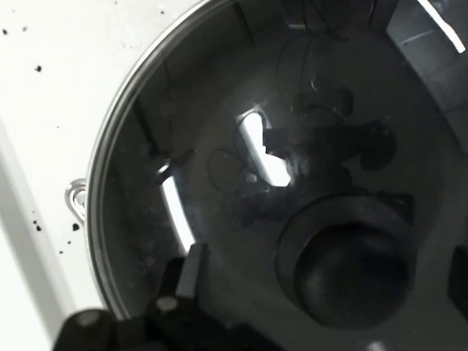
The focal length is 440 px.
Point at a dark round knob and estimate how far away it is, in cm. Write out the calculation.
Position in the image: (352, 271)
Edges: (294, 282), (409, 270)
Span in pixels = sqrt((409 - 294)^2 + (282 - 270)^2) = 116 px
True span ≈ 4.1 cm
Distance from the camera = focal length * true span / span in pixels = 440 * 4.1 / 116 = 15.6 cm
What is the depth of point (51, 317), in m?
0.367
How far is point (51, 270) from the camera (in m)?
0.363
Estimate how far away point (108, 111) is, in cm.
21.6
